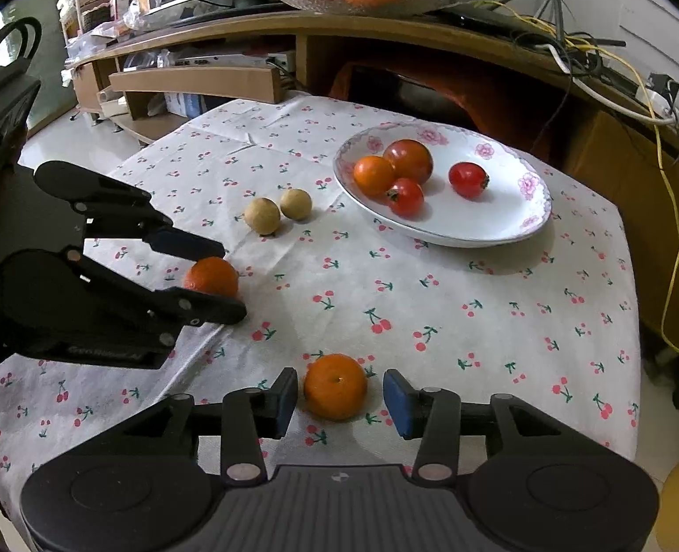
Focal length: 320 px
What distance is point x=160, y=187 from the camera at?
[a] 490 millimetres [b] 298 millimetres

[b]

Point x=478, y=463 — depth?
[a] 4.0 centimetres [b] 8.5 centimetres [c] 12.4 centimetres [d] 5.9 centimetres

[c]

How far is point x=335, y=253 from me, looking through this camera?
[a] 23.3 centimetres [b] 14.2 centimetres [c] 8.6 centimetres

[a]

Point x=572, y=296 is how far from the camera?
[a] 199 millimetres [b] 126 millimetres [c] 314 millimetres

[a]

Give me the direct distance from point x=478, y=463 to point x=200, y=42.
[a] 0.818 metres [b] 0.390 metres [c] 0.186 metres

[a]

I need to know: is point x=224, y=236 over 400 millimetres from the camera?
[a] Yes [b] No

[b]

